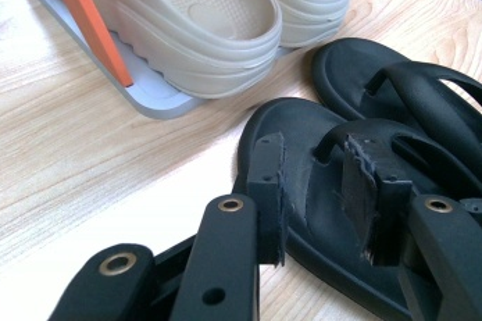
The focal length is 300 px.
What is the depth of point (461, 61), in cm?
36.5
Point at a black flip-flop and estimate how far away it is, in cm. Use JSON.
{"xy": [335, 161], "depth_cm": 21.9}
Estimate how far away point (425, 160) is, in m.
0.221
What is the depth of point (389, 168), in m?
0.084
